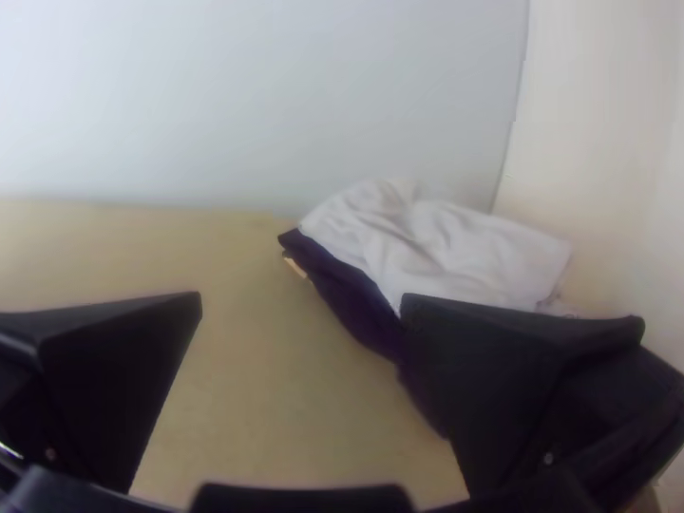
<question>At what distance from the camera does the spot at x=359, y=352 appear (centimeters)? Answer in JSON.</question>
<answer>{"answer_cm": 33.0}</answer>
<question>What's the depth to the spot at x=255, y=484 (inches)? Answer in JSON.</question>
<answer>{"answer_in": 7.7}</answer>
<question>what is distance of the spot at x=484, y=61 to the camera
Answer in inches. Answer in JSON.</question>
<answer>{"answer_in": 23.9}</answer>
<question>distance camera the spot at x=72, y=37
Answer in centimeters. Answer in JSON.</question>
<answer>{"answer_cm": 42.0}</answer>
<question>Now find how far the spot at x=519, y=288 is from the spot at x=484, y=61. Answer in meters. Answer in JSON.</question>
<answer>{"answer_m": 0.598}</answer>
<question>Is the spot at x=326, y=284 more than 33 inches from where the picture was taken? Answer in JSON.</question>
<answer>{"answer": false}</answer>
